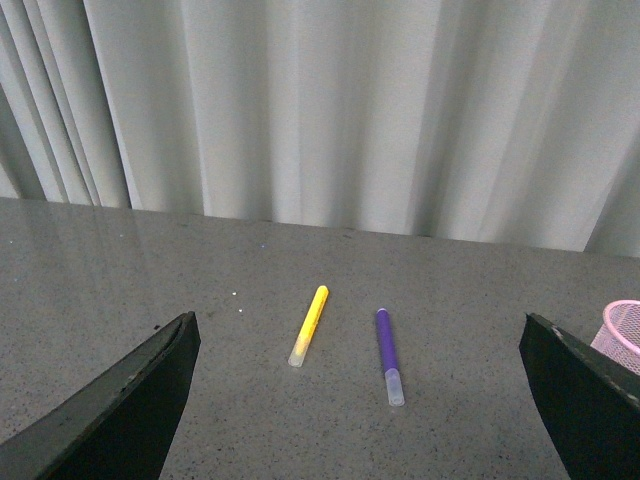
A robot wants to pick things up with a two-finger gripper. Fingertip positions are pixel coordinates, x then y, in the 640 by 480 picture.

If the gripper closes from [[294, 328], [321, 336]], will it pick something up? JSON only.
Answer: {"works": true}

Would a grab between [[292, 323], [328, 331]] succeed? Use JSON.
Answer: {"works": true}

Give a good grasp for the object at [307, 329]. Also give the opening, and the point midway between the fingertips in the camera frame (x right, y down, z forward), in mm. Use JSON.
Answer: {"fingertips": [[299, 317], [326, 323]], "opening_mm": 35, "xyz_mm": [-8, 91, 491]}

